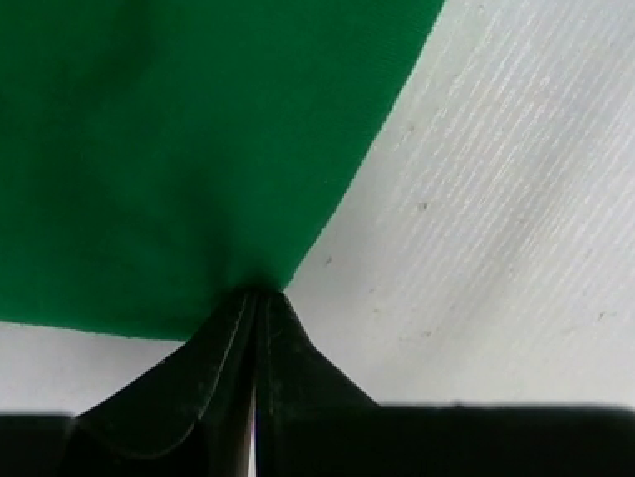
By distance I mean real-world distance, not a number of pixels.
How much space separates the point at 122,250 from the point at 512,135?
0.090 meters

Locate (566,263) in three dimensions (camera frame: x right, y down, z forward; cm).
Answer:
(6.5, 0.6, 17.3)

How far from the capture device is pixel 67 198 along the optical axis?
0.127 meters

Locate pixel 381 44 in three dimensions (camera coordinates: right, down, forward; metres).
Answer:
(0.012, -0.038, 0.128)

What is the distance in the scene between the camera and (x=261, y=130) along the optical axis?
0.427 feet

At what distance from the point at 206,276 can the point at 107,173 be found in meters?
0.033

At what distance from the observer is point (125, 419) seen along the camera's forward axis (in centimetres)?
7.6

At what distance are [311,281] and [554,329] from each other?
7.6 centimetres

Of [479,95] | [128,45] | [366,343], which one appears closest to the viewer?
[128,45]

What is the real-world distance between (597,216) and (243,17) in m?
0.104

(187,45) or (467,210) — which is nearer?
(187,45)

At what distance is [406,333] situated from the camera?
0.171 m

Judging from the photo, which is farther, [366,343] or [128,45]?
[366,343]

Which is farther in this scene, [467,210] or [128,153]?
[467,210]

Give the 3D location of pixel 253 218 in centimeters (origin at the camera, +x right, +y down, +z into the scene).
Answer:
(-1.4, -0.4, 14.0)

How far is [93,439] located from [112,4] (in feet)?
0.313

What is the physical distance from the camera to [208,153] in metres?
0.130

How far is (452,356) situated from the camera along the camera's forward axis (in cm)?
18.0

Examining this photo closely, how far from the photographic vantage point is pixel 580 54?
0.142m

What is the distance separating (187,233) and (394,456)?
0.359 feet

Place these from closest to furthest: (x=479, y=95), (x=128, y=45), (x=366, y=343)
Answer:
(x=128, y=45), (x=479, y=95), (x=366, y=343)

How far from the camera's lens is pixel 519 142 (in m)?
0.149

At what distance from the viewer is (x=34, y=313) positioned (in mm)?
137
